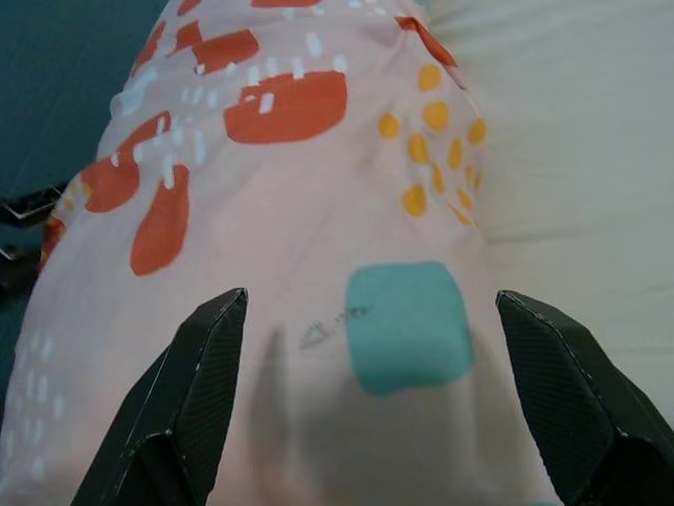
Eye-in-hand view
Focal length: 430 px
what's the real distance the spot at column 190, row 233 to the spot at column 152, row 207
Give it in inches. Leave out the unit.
1.4
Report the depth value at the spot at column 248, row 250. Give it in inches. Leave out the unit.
6.5
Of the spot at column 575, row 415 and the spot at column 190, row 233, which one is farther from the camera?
spot at column 190, row 233
